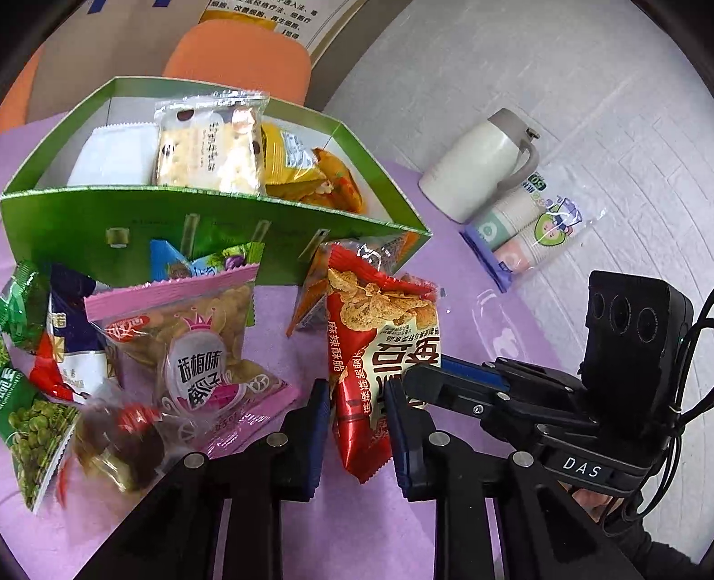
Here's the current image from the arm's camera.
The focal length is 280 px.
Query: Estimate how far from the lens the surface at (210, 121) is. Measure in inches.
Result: About 4.6 inches.
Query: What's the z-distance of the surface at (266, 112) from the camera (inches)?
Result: About 9.9 inches.
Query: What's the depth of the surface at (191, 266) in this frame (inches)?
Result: About 4.5 inches.
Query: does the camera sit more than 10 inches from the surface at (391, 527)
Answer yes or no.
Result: No.
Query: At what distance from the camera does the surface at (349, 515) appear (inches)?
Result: About 4.4 inches.
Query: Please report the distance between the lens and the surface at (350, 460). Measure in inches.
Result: About 4.1 inches.
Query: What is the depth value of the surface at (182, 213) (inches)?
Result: About 4.1 inches.
